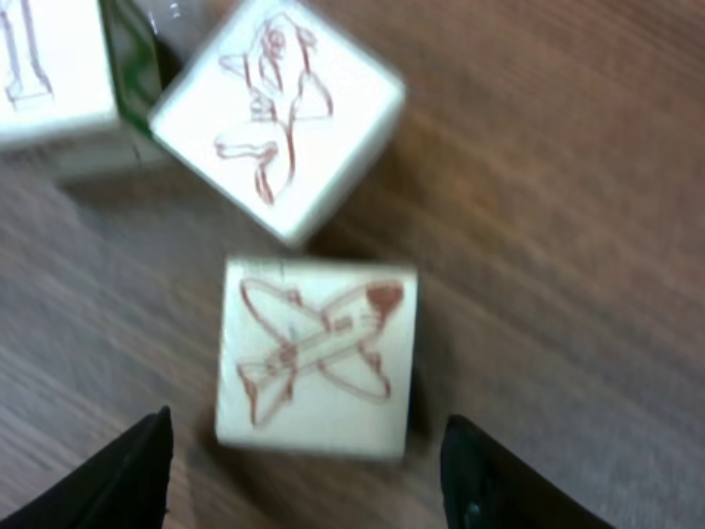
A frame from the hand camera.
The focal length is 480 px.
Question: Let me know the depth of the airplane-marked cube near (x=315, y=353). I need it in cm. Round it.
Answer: Somewhere near 8cm.

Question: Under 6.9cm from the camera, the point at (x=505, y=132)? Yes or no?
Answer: no

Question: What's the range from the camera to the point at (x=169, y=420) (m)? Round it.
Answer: 0.10m or so.

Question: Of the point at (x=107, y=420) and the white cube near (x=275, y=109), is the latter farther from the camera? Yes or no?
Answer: no

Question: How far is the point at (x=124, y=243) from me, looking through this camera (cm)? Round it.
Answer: It's 10cm away.

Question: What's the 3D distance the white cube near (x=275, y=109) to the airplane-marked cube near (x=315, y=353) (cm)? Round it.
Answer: That's roughly 4cm.

